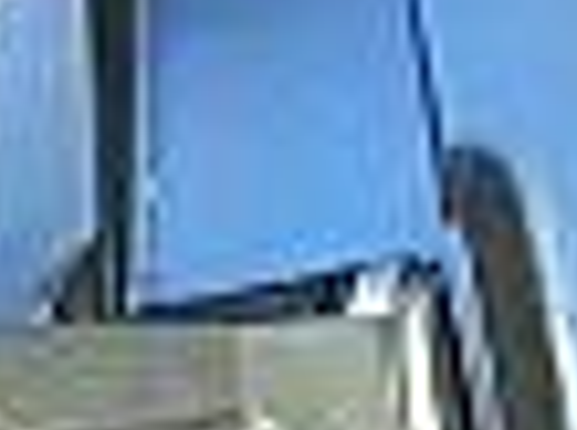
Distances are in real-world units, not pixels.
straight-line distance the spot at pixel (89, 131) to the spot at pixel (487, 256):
9.2 in
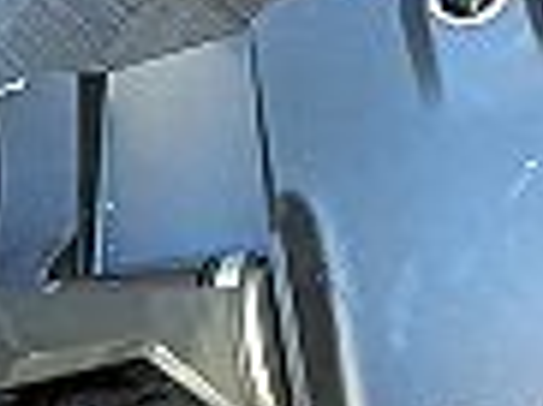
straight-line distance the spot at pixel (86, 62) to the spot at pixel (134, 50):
3.5 in
